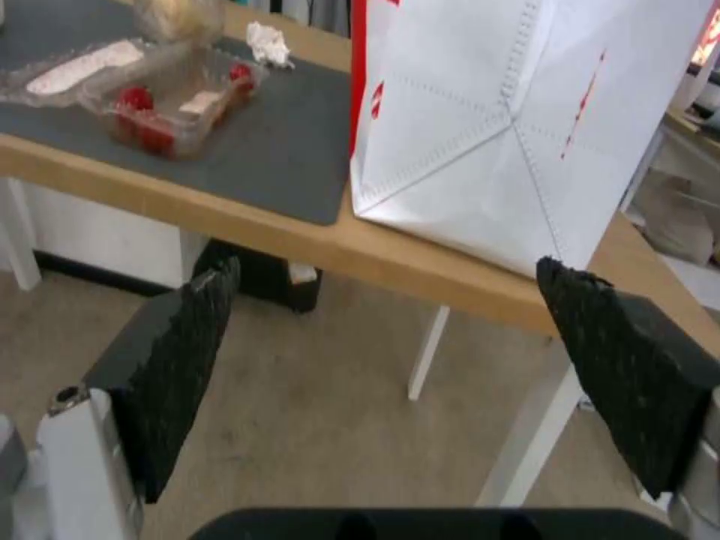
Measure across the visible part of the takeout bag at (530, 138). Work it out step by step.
Actual size ≈ 21.9 cm
Edges: (356, 138), (651, 138)
Size in pixels = 651 − 356 = 295 px
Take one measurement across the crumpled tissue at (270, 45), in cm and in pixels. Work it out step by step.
Actual size ≈ 5.2 cm
Edges: (252, 53), (284, 40)
Size in pixels = √((284 − 252)² + (53 − 40)²) = 35 px
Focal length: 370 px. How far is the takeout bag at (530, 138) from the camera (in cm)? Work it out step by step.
Distance = focal length × actual size / size in pixels = 370 × 21.9 / 295 = 27.5 cm
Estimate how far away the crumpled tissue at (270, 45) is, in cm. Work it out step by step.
Distance = focal length × actual size / size in pixels = 370 × 5.2 / 35 = 55.0 cm
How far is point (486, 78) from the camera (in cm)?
26.1
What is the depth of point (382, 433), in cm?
115.7
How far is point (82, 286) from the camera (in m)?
1.255
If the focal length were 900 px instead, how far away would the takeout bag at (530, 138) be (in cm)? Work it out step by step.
Distance = focal length × actual size / size in pixels = 900 × 21.9 / 295 = 66.8 cm
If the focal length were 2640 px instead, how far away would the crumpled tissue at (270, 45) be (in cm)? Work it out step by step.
Distance = focal length × actual size / size in pixels = 2640 × 5.2 / 35 = 392.2 cm
